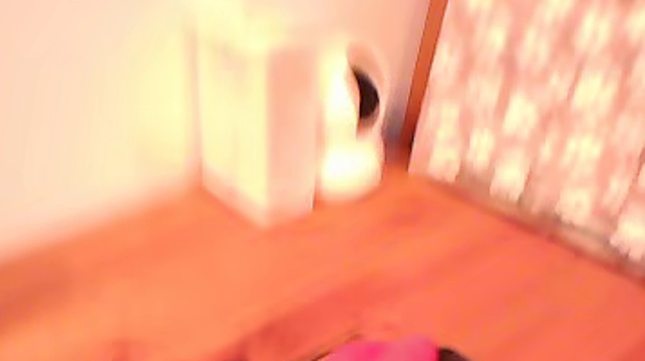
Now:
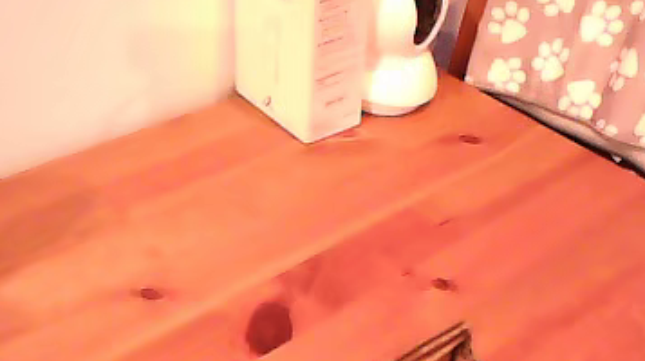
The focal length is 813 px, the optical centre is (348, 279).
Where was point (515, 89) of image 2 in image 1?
[452, 178]
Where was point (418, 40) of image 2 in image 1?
[359, 137]
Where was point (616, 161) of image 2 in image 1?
[543, 237]
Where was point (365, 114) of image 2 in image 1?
[317, 203]
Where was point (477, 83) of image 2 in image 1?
[419, 174]
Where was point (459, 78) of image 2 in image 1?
[403, 170]
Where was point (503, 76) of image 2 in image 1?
[440, 167]
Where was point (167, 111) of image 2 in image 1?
[139, 205]
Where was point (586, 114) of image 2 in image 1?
[513, 197]
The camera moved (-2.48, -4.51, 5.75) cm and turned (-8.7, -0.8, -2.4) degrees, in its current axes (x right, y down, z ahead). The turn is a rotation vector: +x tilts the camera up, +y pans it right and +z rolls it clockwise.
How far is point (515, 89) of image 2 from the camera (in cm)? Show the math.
In image 1: (452, 178)
Lens distortion: small
Corrected for the turn = (452, 178) rotated by (8.7, 0.8, 2.4) degrees = (474, 54)
Parallax in x = 474 − 515 = -41 px
Pixels from centre = 474 − 348 = 126 px
Depth = (focal length × move right − pixels from centre × move ahead) / parallax = (813 × (-2.48) − 126 × 5.75) / (-41) = (-2016.24 − 724.5) / (-41) = -2740.74 / (-41) = 66.8 cm
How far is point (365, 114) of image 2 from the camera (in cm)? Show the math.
In image 1: (317, 203)
Lens distortion: small
Corrected for the turn = (317, 203) rotated by (8.7, 0.8, 2.4) degrees = (334, 75)
Parallax in y = 75 − 114 = -39 px
Pixels from centre = 75 − 279 = -204 px
Depth = (focal length × move down − pixels from centre × move ahead) / parallax = (813 × (-4.51) − (-204) × 5.75) / (-39) = (-3666.63 − (-1173)) / (-39) = -2493.63 / (-39) = 63.9 cm
